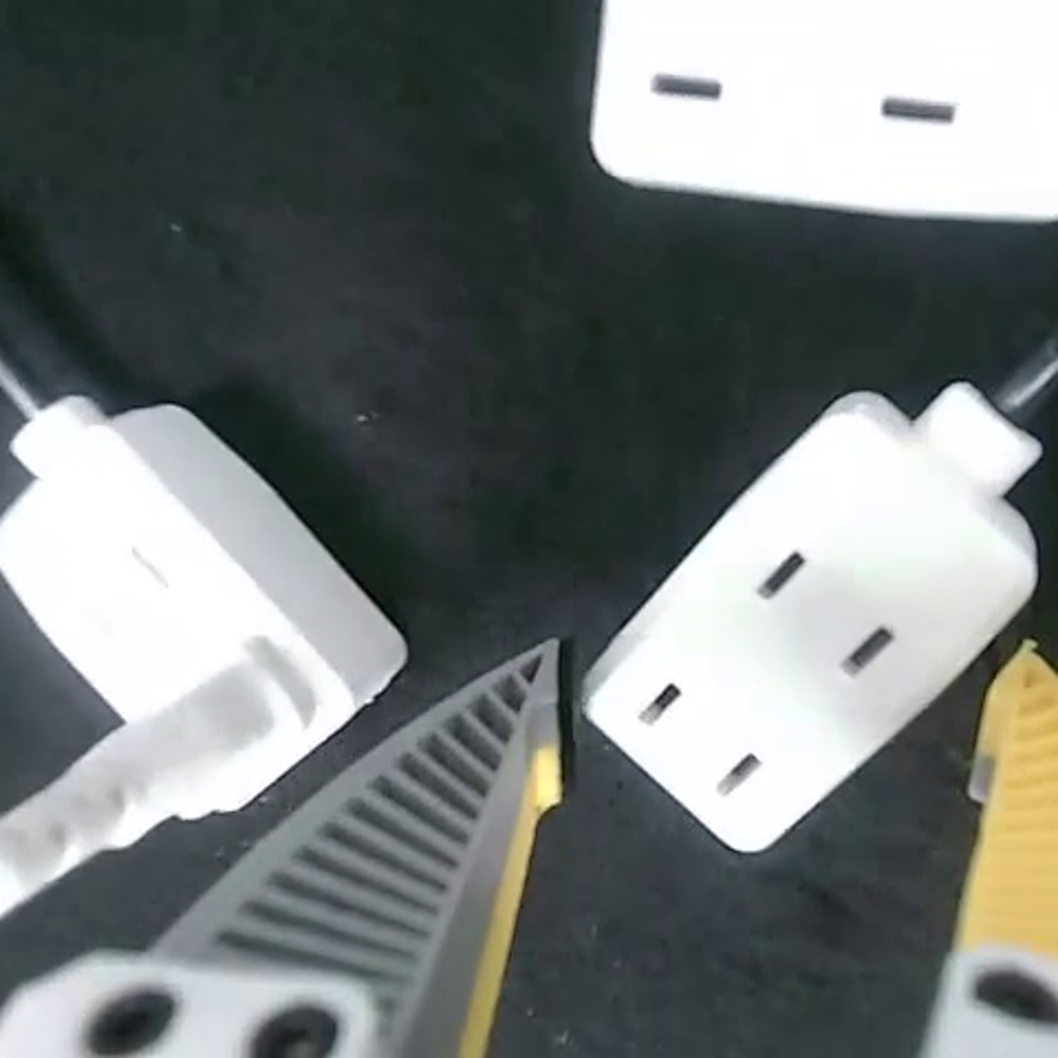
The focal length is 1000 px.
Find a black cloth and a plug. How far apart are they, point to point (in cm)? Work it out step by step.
Black cloth: pixel (331, 221), depth ≈ 12.4 cm
Plug: pixel (847, 589), depth ≈ 10.7 cm
Gap in the image plane ≈ 7.5 cm
Depth gap = 12.4 − 10.7 = 1.7 cm
Straight-line distance = √(gap in the image plane² + depth gap²) = √(7.5² + 1.7²) = 7.7 cm
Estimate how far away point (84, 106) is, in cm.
12.7
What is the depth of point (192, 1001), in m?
0.072
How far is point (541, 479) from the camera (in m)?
0.129
